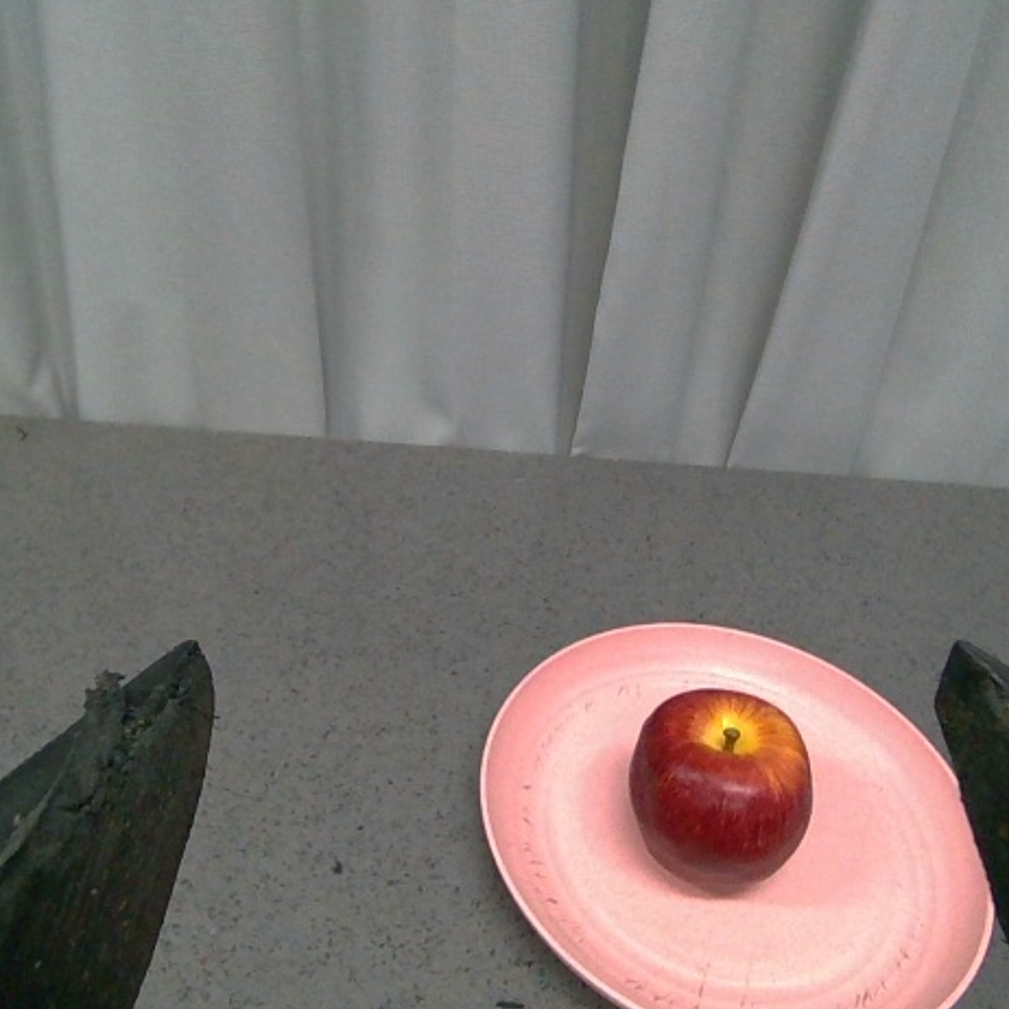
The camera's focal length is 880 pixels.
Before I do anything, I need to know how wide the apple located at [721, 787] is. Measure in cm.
7.4 cm

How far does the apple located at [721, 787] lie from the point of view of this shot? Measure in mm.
350 mm.

